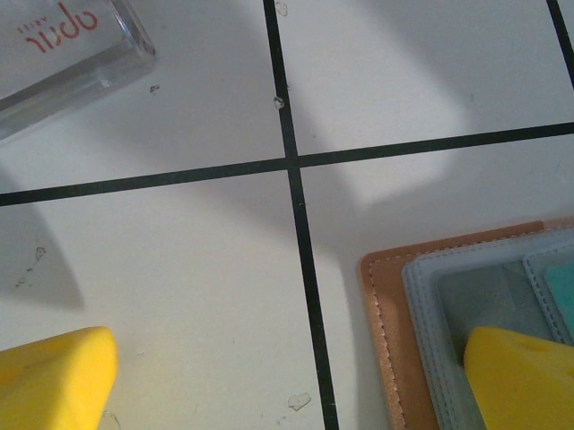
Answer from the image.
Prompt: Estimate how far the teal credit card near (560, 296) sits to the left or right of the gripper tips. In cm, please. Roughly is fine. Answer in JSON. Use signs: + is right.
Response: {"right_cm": 8}

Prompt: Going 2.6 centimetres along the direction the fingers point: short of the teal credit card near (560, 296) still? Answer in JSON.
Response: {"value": false}

